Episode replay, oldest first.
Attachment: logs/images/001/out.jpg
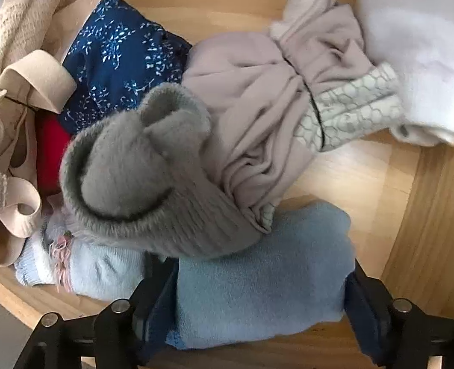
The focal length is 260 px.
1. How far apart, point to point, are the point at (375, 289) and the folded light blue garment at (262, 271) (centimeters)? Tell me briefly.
Just about 4.2 cm.
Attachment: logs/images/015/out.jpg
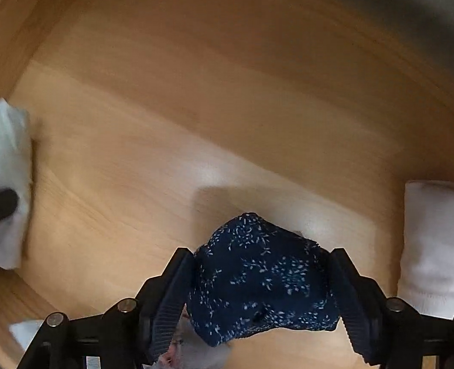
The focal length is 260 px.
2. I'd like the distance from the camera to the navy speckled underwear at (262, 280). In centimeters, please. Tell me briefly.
It's 9.1 cm away.
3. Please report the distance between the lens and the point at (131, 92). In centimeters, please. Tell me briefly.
The point at (131, 92) sits about 16.2 cm away.
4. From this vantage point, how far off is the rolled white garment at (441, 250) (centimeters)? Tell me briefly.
Around 11.7 cm.
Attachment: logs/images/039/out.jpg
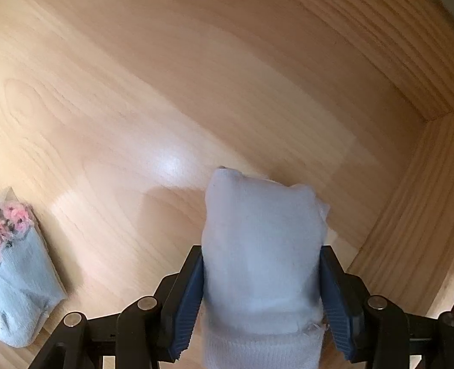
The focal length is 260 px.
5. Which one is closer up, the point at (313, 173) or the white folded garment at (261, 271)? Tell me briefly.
Looks like the white folded garment at (261, 271).
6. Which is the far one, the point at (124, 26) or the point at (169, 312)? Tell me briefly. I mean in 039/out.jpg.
The more distant is the point at (124, 26).
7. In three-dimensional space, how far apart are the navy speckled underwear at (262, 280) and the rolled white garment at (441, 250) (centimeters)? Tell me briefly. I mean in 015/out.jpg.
I'd say 11.9 cm.
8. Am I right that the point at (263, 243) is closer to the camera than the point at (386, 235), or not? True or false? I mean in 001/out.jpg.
true
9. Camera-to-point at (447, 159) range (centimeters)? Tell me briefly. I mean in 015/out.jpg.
That's 15.0 cm.
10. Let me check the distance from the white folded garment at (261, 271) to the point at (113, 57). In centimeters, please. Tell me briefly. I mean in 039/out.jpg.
I get 16.3 cm.
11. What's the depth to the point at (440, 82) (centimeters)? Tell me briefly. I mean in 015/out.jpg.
Looks like 15.0 cm.
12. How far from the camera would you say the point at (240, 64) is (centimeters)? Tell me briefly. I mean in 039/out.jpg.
It's about 16.4 cm away.
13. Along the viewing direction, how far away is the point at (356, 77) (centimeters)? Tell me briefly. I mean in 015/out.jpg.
Roughly 15.7 cm.
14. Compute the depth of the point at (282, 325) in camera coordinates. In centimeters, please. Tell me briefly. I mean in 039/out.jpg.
Its depth is about 8.6 cm.
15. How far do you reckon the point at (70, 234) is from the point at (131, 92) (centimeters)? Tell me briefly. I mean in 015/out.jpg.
About 10.4 cm.
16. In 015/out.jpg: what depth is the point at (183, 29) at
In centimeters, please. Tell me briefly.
Roughly 16.4 cm from the viewpoint.
